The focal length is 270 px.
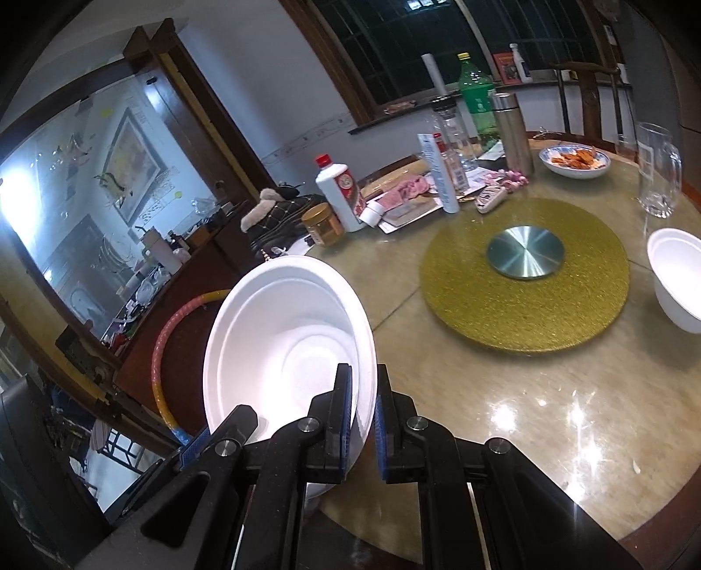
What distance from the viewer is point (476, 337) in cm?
29.1

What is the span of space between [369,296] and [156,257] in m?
1.209

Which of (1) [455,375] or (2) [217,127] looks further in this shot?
(2) [217,127]

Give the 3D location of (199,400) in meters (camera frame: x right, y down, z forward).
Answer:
(-0.739, 0.459, 1.037)

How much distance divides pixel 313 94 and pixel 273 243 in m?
1.366

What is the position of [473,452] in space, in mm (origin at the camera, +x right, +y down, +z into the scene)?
(36, 47, 70)

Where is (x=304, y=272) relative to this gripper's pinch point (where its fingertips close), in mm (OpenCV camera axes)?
(-29, -52, 12)

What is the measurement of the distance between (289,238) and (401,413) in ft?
2.410

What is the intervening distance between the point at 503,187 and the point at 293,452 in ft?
1.761

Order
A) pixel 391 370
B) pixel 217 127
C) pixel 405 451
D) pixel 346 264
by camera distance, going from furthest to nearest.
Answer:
pixel 217 127, pixel 346 264, pixel 391 370, pixel 405 451

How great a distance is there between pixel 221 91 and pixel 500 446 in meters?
2.413

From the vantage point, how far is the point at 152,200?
1083 mm

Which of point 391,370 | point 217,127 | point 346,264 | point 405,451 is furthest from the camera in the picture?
point 217,127

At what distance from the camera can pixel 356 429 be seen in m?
0.099

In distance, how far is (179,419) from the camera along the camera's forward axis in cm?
91.4

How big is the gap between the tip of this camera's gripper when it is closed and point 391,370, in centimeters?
22.1

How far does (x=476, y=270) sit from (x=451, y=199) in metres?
0.181

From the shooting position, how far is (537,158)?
1.679 ft

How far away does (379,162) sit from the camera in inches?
64.00

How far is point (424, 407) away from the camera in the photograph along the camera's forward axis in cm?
28.4

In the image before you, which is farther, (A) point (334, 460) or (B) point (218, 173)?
(B) point (218, 173)

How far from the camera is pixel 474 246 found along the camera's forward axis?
395 millimetres

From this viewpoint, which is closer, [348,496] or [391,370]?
[348,496]

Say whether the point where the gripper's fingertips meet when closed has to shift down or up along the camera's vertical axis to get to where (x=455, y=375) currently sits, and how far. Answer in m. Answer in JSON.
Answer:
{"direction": "down", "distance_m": 0.049}

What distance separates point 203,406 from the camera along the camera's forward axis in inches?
41.10

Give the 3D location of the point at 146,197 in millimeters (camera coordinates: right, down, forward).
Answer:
(-1159, -573, 1052)

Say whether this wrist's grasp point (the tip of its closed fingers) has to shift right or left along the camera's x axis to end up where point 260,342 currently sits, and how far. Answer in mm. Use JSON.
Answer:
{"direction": "left", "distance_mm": 70}
